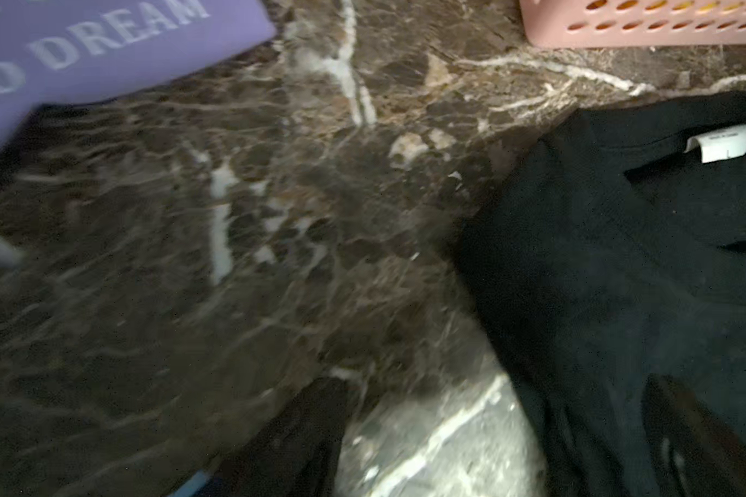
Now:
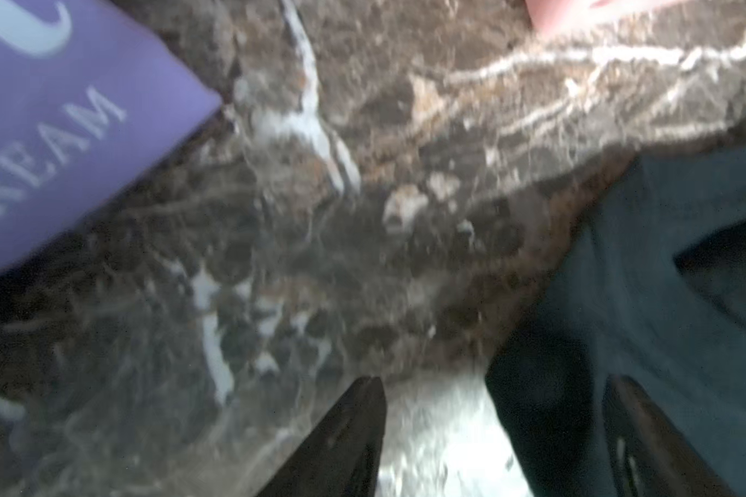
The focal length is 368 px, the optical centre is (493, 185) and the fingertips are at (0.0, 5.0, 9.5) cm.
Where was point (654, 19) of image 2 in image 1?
[613, 56]
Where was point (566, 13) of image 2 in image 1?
[552, 25]
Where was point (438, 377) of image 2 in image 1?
[414, 296]
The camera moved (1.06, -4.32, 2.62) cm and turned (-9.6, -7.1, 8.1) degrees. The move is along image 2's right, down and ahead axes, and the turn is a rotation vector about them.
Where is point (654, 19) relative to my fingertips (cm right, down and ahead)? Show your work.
In image 1: (613, 56)
Lens distortion: small
With the camera's turn undone = (613, 56) rotated by (9.6, 7.1, -8.1) degrees = (651, -49)
Disparity in y = -49 - 19 = -68 px
Pixels from centre = -49 - 185 = -234 px
Depth = (focal length · move down - pixels from centre · move ahead) / disparity = (368 · (-4.32) - (-234) · 2.62) / (-68) = (-1589.76 - (-613.08)) / (-68) = -976.68 / (-68) = 14.4 cm
Right of the camera ≈ 6.3 cm
Down from the camera ≈ -6.1 cm
Offset = (right, down, depth) - fingertips = (6.3, -6.1, 14.4) - (0.0, 5.0, 9.5) = (6.3, -11.1, 4.9) cm
Between the fingers? no
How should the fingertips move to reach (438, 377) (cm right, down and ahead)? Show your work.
In image 1: (414, 296)
Lens distortion: small
With the camera's turn undone = (414, 296) rotated by (9.6, 7.1, -8.1) degrees = (474, 237)
Disparity in y = 237 - 377 = -140 px
Pixels from centre = 237 - 185 = 52 px
Depth = (focal length · move down - pixels from centre · move ahead) / disparity = (368 · (-4.32) - 52 · 2.62) / (-140) = (-1589.76 - 136.24) / (-140) = -1726 / (-140) = 12.3 cm
Right of the camera ≈ -1.9 cm
Down from the camera ≈ 6.1 cm
Offset = (right, down, depth) - fingertips = (-1.9, 6.1, 12.3) - (0.0, 5.0, 9.5) = (-1.9, 1.1, 2.8) cm
Between the fingers? no
